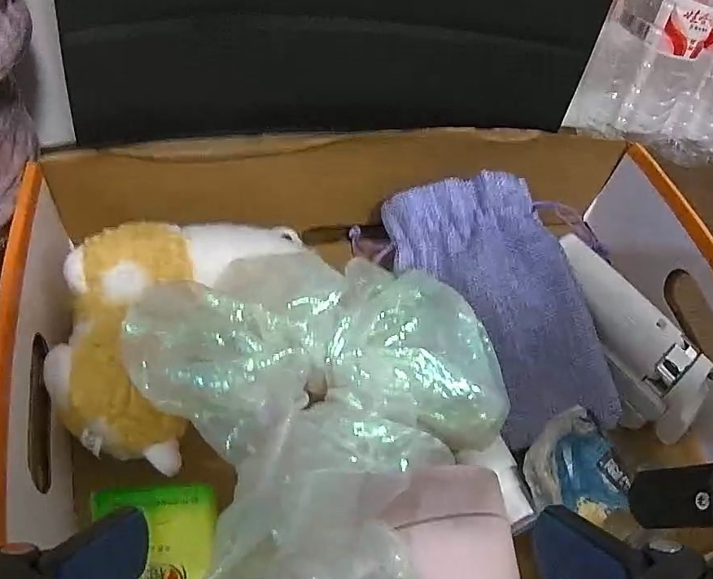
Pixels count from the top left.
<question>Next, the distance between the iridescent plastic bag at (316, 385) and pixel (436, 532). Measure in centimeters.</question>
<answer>Somewhere around 6.3 cm.</answer>
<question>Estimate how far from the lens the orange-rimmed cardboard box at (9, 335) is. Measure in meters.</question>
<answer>I'd estimate 0.191 m.</answer>
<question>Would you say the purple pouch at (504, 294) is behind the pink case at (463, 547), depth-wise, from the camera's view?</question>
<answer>yes</answer>
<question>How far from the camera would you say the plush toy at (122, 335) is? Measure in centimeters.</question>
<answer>It's roughly 19.9 cm from the lens.</answer>
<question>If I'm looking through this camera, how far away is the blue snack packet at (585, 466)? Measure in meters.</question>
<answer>Around 0.229 m.</answer>
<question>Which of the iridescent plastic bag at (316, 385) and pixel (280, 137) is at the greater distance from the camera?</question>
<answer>Pixel (280, 137) is the more distant one.</answer>
